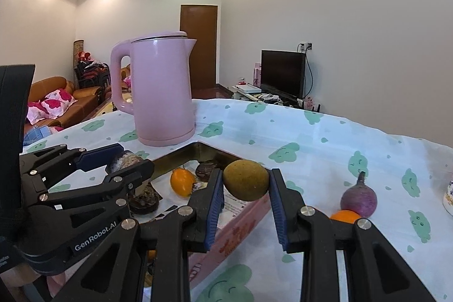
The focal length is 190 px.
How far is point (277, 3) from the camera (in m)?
1.99
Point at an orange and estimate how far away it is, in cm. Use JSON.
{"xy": [182, 178], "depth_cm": 23.2}
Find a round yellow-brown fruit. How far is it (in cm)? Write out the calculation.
Pixel: (246, 179)
Endpoints: (245, 160), (245, 201)
Span in pixels = 201 - 160 = 41 px
Actual span ~ 2.6 cm
Distance = focal length * actual span / span in pixels = 190 * 2.6 / 41 = 12.0 cm
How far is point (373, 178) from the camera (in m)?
0.28
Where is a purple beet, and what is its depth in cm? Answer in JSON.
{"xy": [359, 199], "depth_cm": 18.4}
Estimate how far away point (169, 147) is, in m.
0.36
